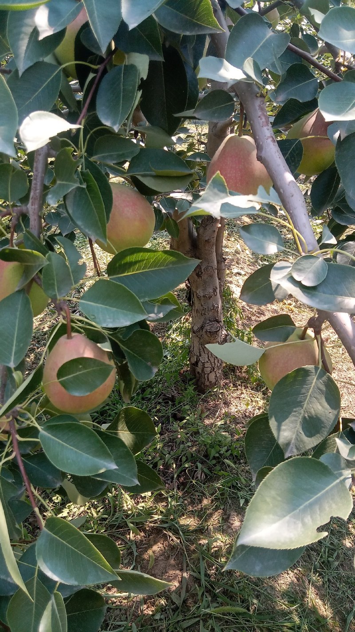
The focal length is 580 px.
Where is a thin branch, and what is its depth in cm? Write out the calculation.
Position in the image: (24, 472)
Edges: (10, 420), (41, 529)
Apparent span = sqrt((41 - 10)**2 + (529 - 420)**2) = 113 px
Real span ~ 10.6 cm
Depth = focal length * real span / apparent span = 580 * 10.6 / 113 = 54.4 cm
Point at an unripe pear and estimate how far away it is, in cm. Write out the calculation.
Position in the image: (64, 356)
Edges: (73, 334), (76, 414)
Apparent span = sqrt((76 - 73)**2 + (414 - 334)**2) = 80 px
Real span ~ 8.2 cm
Depth = focal length * real span / apparent span = 580 * 8.2 / 80 = 59.5 cm
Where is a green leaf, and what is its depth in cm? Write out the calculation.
Position in the image: (149, 270)
Edges: (96, 282), (195, 266)
Apparent span = sqrt((195 - 96)**2 + (282 - 266)**2) = 100 px
Real span ~ 9.6 cm
Depth = focal length * real span / apparent span = 580 * 9.6 / 100 = 55.7 cm
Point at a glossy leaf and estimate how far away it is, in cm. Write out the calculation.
Position in the image: (303, 409)
Edges: (286, 458), (318, 366)
Apparent span = sqrt((318 - 286)**2 + (458 - 366)**2) = 97 px
Real span ~ 9.1 cm
Depth = focal length * real span / apparent span = 580 * 9.1 / 97 = 54.4 cm
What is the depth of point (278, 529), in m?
0.418
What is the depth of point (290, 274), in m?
0.490
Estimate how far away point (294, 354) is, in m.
0.639
